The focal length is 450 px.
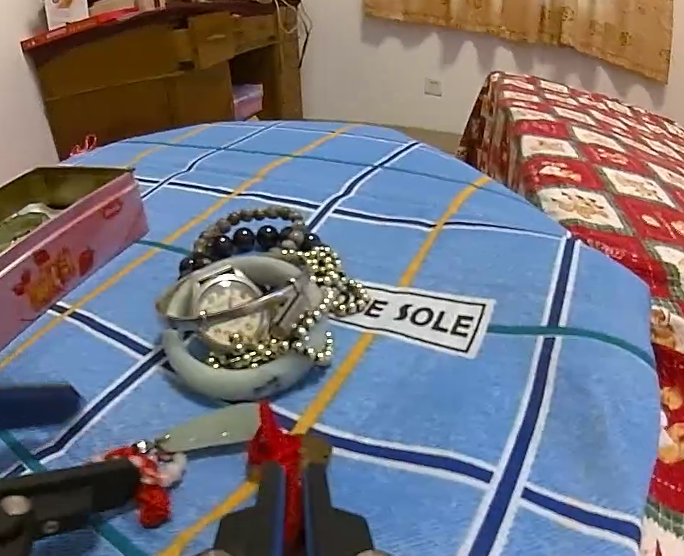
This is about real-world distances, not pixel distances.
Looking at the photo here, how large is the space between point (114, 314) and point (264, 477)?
0.157 m

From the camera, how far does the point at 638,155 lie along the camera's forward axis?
53.9 centimetres

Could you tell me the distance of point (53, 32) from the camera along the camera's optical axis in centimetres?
103.1

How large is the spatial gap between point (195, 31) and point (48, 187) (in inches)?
38.55

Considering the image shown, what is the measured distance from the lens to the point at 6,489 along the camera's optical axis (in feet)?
0.264

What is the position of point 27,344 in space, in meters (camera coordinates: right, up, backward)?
(-0.172, -0.029, -0.197)

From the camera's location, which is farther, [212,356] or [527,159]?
[527,159]

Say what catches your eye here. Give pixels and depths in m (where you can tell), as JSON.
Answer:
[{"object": "red cord", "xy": [273, 443]}, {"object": "small coin", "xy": [314, 450], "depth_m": 0.146}, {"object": "wooden cabinet", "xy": [172, 68], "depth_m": 1.107}]

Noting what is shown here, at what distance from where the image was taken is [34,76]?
1.142 meters

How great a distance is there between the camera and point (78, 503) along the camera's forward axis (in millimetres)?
95

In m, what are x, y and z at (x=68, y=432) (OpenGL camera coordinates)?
(-0.113, -0.060, -0.150)

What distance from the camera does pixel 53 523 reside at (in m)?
0.086

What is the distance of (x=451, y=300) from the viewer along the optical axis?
210 mm

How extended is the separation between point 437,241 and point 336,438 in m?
0.140

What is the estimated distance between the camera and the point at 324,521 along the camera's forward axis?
87 mm

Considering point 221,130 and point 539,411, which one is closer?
point 539,411

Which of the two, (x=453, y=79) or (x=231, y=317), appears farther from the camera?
(x=453, y=79)

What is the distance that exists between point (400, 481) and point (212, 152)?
0.360 m
